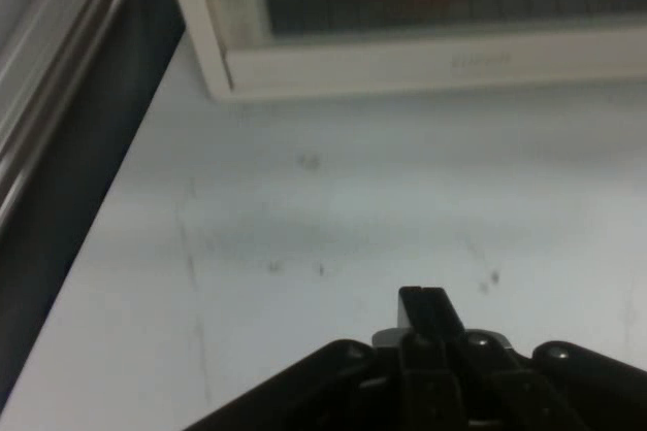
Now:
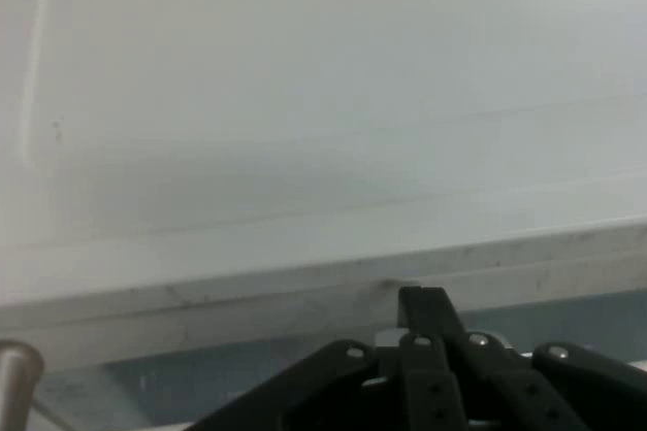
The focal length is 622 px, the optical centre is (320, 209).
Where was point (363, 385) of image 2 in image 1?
moved
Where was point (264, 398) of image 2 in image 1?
on the gripper
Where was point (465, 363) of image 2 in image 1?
on the gripper
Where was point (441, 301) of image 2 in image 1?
on the gripper
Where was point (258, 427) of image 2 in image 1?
on the gripper
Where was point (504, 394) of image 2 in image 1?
on the gripper
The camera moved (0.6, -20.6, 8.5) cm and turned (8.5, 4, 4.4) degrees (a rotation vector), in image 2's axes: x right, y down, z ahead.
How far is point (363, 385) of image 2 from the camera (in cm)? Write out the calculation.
Match in image 1: it moved, so can't triangulate
Depth: about 12.9 cm
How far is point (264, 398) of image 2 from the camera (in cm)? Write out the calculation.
Match in image 1: it moves with the camera, so can't triangulate
Depth: about 11.5 cm
